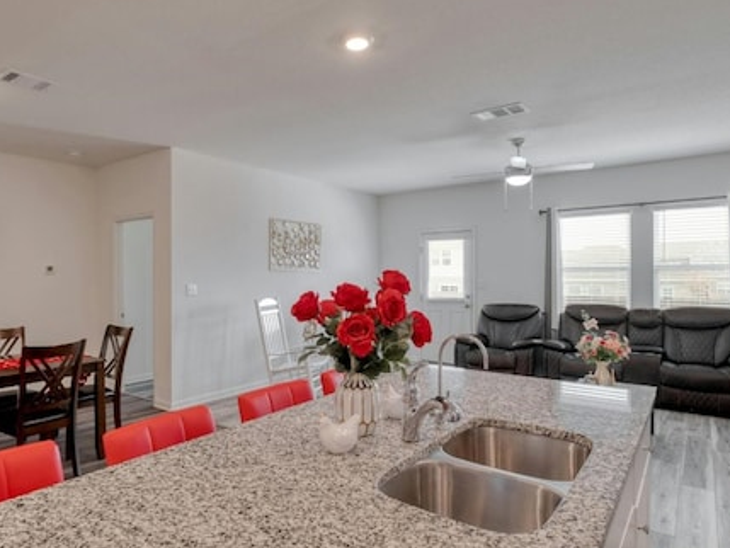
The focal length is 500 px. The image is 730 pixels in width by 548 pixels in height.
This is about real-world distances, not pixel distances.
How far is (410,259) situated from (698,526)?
516 centimetres

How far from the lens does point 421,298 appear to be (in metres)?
7.53

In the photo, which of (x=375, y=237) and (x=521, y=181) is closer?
(x=521, y=181)

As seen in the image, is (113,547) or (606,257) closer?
(113,547)

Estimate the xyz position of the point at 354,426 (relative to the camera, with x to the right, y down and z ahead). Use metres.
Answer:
(-0.03, 0.42, 1.38)

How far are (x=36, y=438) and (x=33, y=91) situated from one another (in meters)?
2.69

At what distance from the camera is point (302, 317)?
1.42 metres

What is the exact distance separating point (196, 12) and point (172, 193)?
2616mm

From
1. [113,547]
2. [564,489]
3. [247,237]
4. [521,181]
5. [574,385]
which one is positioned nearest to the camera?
[113,547]

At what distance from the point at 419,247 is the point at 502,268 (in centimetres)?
127

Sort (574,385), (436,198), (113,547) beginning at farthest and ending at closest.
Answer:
(436,198) → (574,385) → (113,547)

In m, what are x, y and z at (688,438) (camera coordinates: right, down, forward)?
(2.58, 1.32, 4.27)

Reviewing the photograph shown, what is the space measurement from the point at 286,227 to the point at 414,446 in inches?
193

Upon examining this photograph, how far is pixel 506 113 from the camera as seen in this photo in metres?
4.00

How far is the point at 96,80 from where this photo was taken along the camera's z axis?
3063 mm

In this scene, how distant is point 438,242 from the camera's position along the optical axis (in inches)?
293

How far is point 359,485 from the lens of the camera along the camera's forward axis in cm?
118

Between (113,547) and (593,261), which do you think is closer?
(113,547)

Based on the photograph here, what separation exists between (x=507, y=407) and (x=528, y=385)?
44 centimetres

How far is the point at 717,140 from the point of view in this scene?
5.09 meters

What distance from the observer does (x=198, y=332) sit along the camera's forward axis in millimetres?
4950

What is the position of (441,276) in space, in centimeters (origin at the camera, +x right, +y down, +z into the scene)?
(109, 4, 742)

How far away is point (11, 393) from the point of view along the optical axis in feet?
10.9
